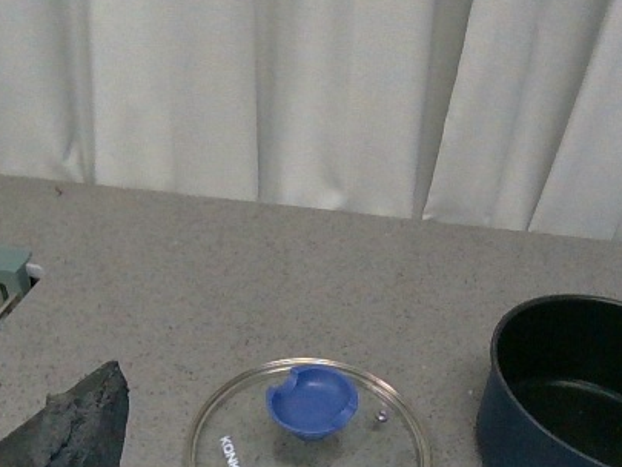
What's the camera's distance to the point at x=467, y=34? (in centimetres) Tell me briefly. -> Relative to the camera, the point at x=467, y=34 sits at a depth of 60.2 centimetres.
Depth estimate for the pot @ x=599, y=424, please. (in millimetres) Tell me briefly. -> The pot @ x=599, y=424 appears at a camera distance of 450 millimetres.
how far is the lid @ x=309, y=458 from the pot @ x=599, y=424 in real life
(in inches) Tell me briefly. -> The distance separating the pot @ x=599, y=424 and the lid @ x=309, y=458 is roughly 8.8 inches.
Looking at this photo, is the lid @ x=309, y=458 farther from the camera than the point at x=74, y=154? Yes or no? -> no
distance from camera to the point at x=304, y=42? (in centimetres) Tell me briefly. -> Seen from the camera, the point at x=304, y=42 lies at a depth of 64.7 centimetres.
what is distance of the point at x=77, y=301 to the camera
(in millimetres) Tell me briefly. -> The distance between the lens and the point at x=77, y=301 is 562 millimetres.
